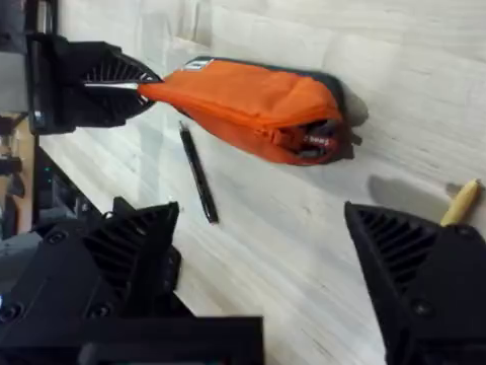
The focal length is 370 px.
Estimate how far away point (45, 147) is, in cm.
92.9
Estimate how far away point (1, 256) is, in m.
0.446
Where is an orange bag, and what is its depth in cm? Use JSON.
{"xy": [266, 106], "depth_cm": 28.7}
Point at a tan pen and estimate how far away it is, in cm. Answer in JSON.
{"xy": [464, 199], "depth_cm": 25.9}
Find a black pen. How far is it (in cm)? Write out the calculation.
Position in the image: (185, 135)
Edges: (181, 122), (214, 222)
Span in the image = √((214 - 181)² + (222 - 122)²) = 105 px
Physical span ≈ 14.3 cm
Depth = focal length · physical span / span in the image = 370 · 14.3 / 105 = 50.4 cm
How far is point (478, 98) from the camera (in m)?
0.255
